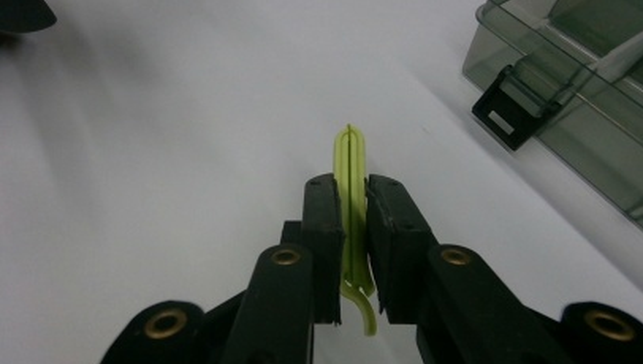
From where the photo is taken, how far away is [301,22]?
0.200 m

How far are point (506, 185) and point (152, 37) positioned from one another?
0.204 meters

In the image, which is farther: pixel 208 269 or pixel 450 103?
pixel 450 103

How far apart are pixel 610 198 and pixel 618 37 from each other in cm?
8.3

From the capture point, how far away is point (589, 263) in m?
0.129

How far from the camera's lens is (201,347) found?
0.190 feet

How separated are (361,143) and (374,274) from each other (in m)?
0.035

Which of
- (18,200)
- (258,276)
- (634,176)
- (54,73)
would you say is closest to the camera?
(258,276)

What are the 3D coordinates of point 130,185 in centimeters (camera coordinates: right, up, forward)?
(-8.6, -0.2, 15.5)

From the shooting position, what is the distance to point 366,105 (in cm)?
16.9

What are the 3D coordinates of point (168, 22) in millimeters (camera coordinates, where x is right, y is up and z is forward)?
(-91, 95, 205)

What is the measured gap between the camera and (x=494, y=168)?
0.492ft

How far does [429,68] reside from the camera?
0.178 meters

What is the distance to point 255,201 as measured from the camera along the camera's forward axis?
14.8 centimetres

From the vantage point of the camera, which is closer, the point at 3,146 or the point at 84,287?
the point at 84,287

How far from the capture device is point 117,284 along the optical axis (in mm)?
135

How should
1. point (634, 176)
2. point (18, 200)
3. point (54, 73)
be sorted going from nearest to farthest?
point (634, 176) → point (18, 200) → point (54, 73)

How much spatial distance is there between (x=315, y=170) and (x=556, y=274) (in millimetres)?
103

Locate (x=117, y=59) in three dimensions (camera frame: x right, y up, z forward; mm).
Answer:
(-114, 69, 193)

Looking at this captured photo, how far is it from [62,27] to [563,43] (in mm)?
286

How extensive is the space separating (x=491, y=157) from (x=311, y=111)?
8.6 cm

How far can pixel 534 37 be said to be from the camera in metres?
0.128
